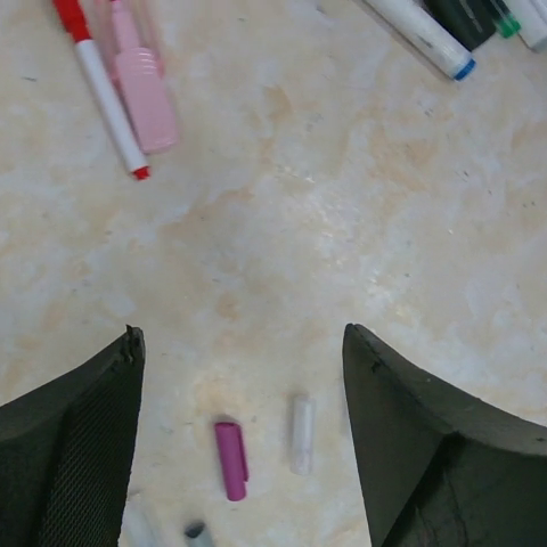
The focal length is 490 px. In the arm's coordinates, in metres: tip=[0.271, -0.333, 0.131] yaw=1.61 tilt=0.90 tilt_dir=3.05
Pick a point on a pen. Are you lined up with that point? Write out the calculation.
Pen: pixel (103, 94)
Going straight down, the gripper lands at: (211, 313)
Error right in the image ≈ -0.056 m
Error up in the image ≈ 0.109 m
Image right, in the arm's axes = (cos(yaw), sin(yaw)) = (cos(1.61), sin(1.61)) = (-0.039, 0.999)
Image up, in the arm's axes = (-sin(yaw), cos(yaw)) = (-0.999, -0.039)
Move = error right × image right + error up × image up = -0.056 × (-0.039, 0.999) + 0.109 × (-0.999, -0.039) = (-0.107, -0.060) m
New position = tip + move = (0.271, -0.333) + (-0.107, -0.060) = (0.164, -0.393) m
Length of the move = √((-0.107)² + (-0.060)²) = 0.123 m
Lined up (within 0.02 m)? 0.123 ≥ 0.02, so no
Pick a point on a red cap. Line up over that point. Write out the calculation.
Red cap: pixel (70, 23)
Going straight down, the gripper lands at: (211, 313)
Error right in the image ≈ -0.070 m
Error up in the image ≈ 0.142 m
Image right, in the arm's axes = (cos(yaw), sin(yaw)) = (cos(1.61), sin(1.61)) = (-0.039, 0.999)
Image up, in the arm's axes = (-sin(yaw), cos(yaw)) = (-0.999, -0.039)
Move = error right × image right + error up × image up = -0.070 × (-0.039, 0.999) + 0.142 × (-0.999, -0.039) = (-0.139, -0.075) m
New position = tip + move = (0.271, -0.333) + (-0.139, -0.075) = (0.132, -0.408) m
Length of the move = √((-0.139)² + (-0.075)²) = 0.158 m
Lined up already (within 0.02 m)? 0.158 ≥ 0.02, so no
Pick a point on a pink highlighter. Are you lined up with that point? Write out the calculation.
Pink highlighter: pixel (137, 59)
Going straight down, the gripper lands at: (211, 313)
Error right in the image ≈ -0.039 m
Error up in the image ≈ 0.126 m
Image right, in the arm's axes = (cos(yaw), sin(yaw)) = (cos(1.61), sin(1.61)) = (-0.039, 0.999)
Image up, in the arm's axes = (-sin(yaw), cos(yaw)) = (-0.999, -0.039)
Move = error right × image right + error up × image up = -0.039 × (-0.039, 0.999) + 0.126 × (-0.999, -0.039) = (-0.124, -0.044) m
New position = tip + move = (0.271, -0.333) + (-0.124, -0.044) = (0.147, -0.377) m
Length of the move = √((-0.124)² + (-0.044)²) = 0.132 m
Lined up (within 0.02 m)? 0.132 ≥ 0.02, so no
